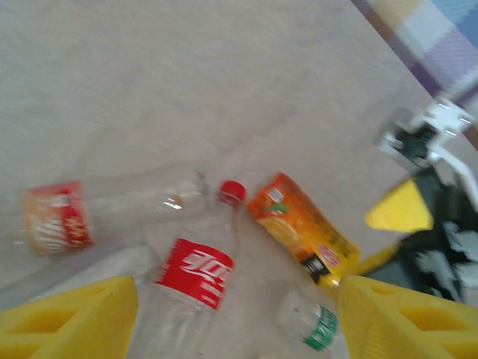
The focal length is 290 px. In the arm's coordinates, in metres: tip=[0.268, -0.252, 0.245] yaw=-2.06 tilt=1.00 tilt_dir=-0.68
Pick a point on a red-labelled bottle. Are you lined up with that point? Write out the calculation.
Red-labelled bottle: at (196, 273)
Where the gripper would land, going straight down: (170, 328)
Offset right in the picture ≈ 0.012 m
Offset up in the picture ≈ 0.039 m
Picture right, in the arm's axes = (cos(yaw), sin(yaw)) = (cos(-2.06), sin(-2.06)) = (-0.470, -0.883)
Picture up, in the arm's axes = (-sin(yaw), cos(yaw)) = (0.883, -0.470)
Move = offset right × picture right + offset up × picture up = 0.012 × (-0.470, -0.883) + 0.039 × (0.883, -0.470) = (0.029, -0.029) m
Target = tip + move = (0.268, -0.252) + (0.029, -0.029) = (0.297, -0.281) m
Length of the move = √(0.029² + (-0.029)²) = 0.041 m
Lined up (within 0.02 m)? 0.041 ≥ 0.02, so no
